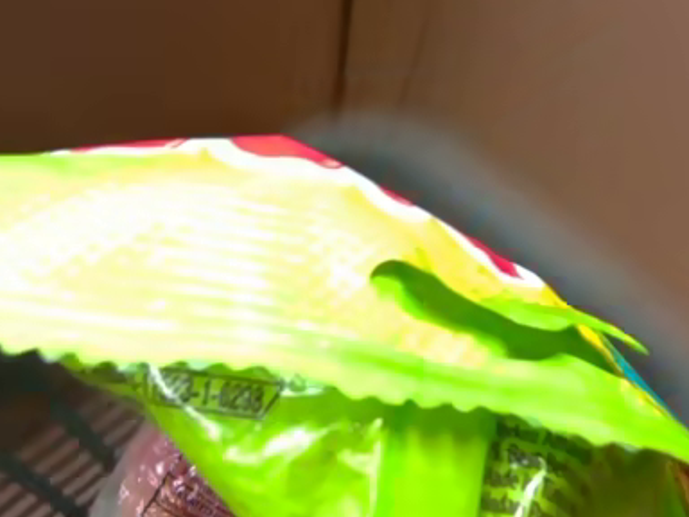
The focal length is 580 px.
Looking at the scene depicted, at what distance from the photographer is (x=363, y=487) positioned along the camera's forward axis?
0.212 feet

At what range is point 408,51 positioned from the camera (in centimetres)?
54.9

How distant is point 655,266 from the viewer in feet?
1.769

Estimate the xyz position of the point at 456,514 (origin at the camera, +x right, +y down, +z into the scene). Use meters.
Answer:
(0.012, 0.028, 0.062)

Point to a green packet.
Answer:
(270, 302)

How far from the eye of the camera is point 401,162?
34.6cm

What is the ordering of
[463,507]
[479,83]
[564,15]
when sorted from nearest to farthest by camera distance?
[463,507] → [564,15] → [479,83]

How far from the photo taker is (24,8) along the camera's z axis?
0.311 meters

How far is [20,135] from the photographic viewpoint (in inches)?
13.35

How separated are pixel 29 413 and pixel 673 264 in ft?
1.715

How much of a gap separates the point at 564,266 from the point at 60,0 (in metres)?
0.307

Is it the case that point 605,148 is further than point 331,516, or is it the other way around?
point 605,148

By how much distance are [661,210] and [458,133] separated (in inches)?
8.33

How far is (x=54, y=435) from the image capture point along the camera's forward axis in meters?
0.322

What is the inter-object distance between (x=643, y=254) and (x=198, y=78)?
0.424 meters

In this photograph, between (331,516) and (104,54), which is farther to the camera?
(104,54)

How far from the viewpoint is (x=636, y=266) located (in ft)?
1.818

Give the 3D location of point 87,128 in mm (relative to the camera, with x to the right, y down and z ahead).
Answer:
(-153, -77, 366)
